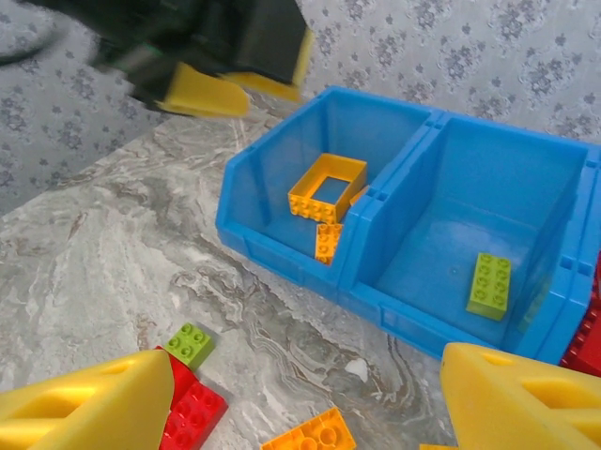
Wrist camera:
Which way would a fan aimed from the red lego seen at (201, 408) at the orange lego seen at (326, 431) push the air, left or right as seen by the camera?
Right

If the camera image were accidentally flipped horizontally once, which side of the gripper would the red lego seen at (201, 408) be on, left or right?
Right

To increase the gap between the green lego seen at (489, 297) and the orange lego seen at (326, 431) by moving only the green lego seen at (489, 297), do I sweep it left or right in the image?
Right

With pixel rows counted downward from the top edge, which has the smaller row number, the green lego seen at (489, 297) or the orange lego seen at (326, 431)?
The green lego

Were the photo printed and hung upside down on a wall, which of the orange lego seen at (326, 431) or the green lego seen at (489, 297) would be seen nearer the floor?
The green lego

